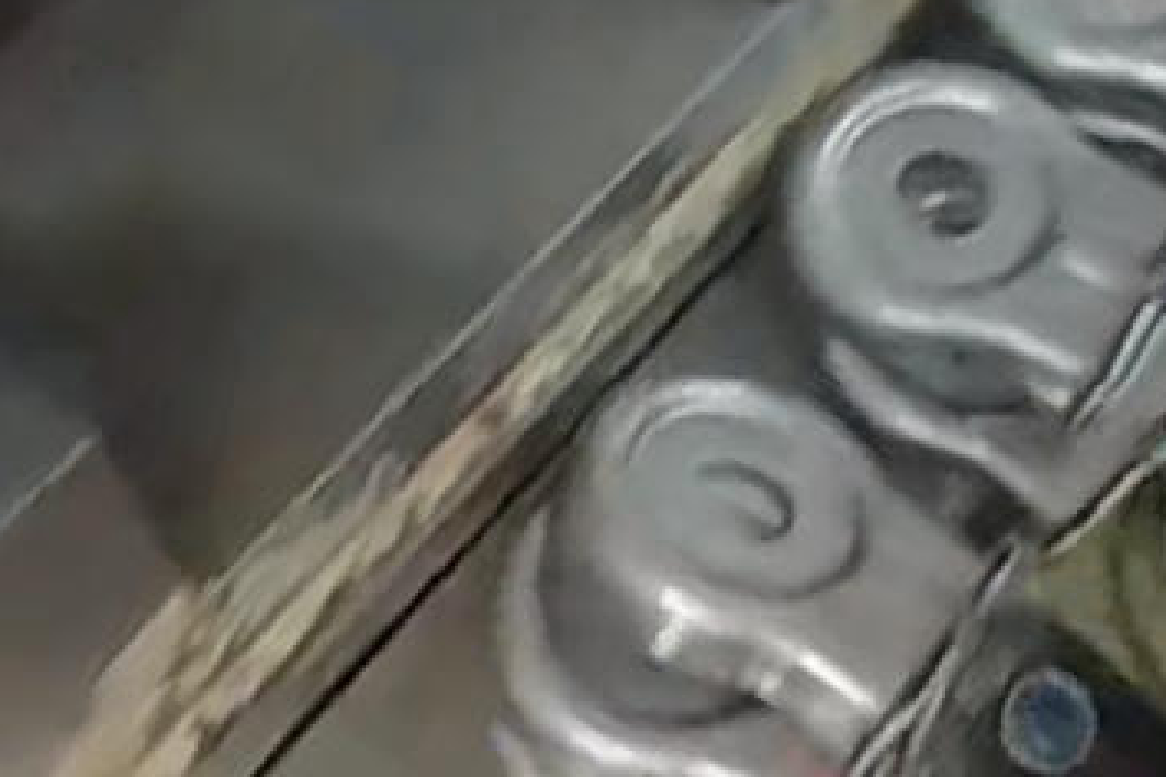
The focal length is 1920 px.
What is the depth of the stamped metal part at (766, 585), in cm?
55.9
